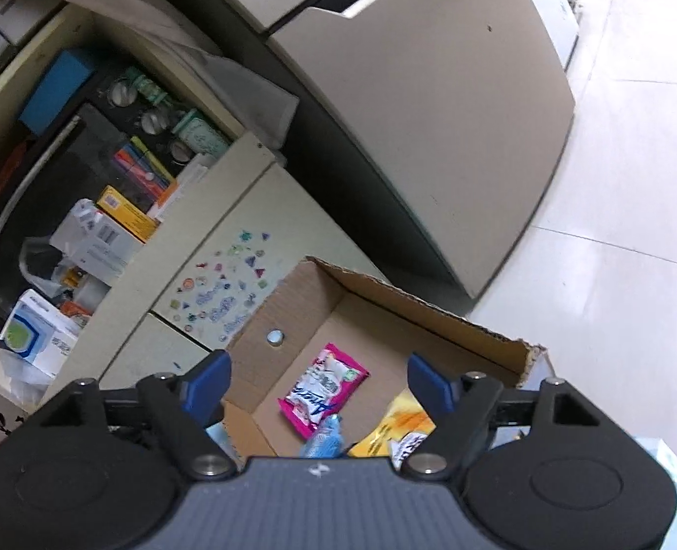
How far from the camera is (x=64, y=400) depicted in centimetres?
6.7

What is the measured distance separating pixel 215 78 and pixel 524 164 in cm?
54.1

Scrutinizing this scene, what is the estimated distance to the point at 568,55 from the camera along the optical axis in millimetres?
831

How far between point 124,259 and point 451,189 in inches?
18.22

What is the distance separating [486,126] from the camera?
0.520 m

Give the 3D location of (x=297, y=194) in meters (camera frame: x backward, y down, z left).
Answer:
(-0.501, -0.113, 0.057)

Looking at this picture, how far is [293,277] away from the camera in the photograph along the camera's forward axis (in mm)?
391

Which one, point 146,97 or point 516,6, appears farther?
point 516,6

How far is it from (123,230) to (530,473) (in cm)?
46.2

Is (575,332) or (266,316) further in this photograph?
(575,332)

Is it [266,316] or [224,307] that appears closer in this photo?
[266,316]

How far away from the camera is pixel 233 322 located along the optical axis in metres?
0.500

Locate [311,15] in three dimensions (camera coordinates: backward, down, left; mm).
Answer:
(-339, -293, 27)

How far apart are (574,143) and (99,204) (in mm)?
933

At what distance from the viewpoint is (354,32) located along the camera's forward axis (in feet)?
1.211

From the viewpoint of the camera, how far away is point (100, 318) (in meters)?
0.402

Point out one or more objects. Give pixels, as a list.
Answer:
- yellow waffle packet (397,429)

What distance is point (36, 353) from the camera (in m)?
0.380
